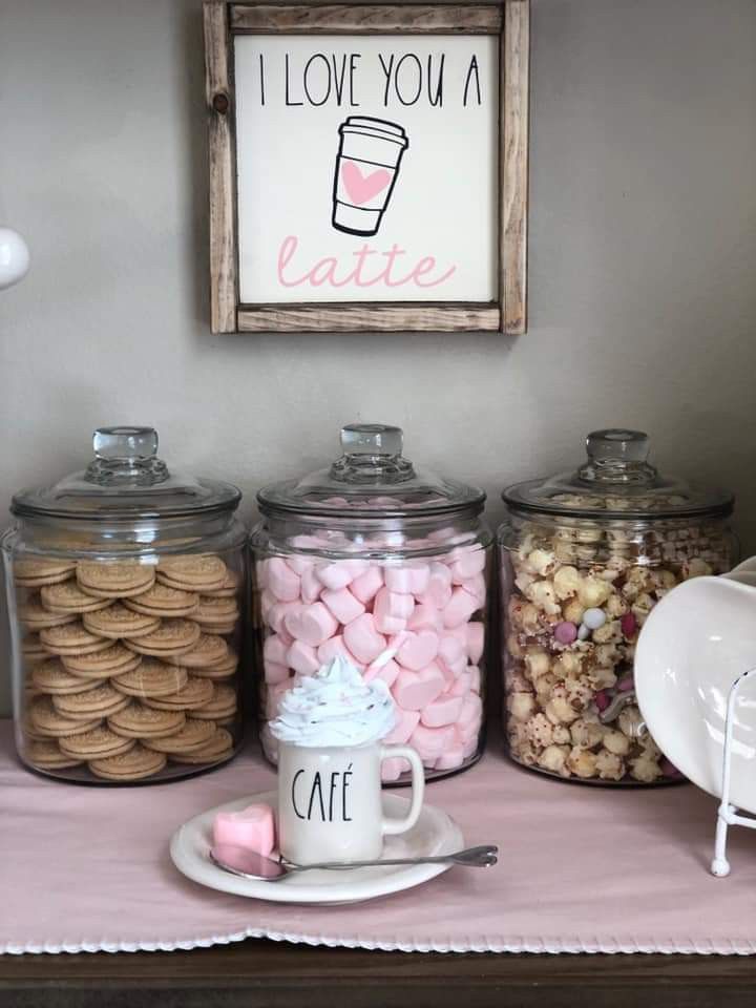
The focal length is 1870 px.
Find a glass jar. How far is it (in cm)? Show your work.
Location: (377, 591)
Opposite edges: (342, 431), (443, 774)
Apparent size = sqrt((443 - 342)^2 + (774 - 431)^2) = 358 px
True size: about 22.4 cm
Distance = focal length * true size / apparent size = 1870 * 22.4 / 358 = 117.0 cm
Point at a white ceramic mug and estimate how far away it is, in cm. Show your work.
Location: (339, 801)
Opposite edges: (278, 820), (423, 774)
Apparent size = sqrt((423 - 278)^2 + (820 - 774)^2) = 152 px
True size: about 8.3 cm
Distance = focal length * true size / apparent size = 1870 * 8.3 / 152 = 102.1 cm
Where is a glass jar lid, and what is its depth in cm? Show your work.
Location: (126, 484)
Opposite edges: (13, 499), (239, 490)
Apparent size = sqrt((239 - 13)^2 + (499 - 490)^2) = 226 px
True size: about 14.5 cm
Distance = focal length * true size / apparent size = 1870 * 14.5 / 226 = 120.0 cm
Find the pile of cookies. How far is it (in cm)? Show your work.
Location: (127, 665)
Opposite edges: (47, 772), (209, 553)
Apparent size = sqrt((209 - 47)^2 + (772 - 553)^2) = 272 px
True size: about 17.0 cm
Distance = focal length * true size / apparent size = 1870 * 17.0 / 272 = 116.9 cm
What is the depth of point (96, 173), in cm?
128.0
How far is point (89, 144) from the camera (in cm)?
127.6
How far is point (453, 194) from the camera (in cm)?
126.0
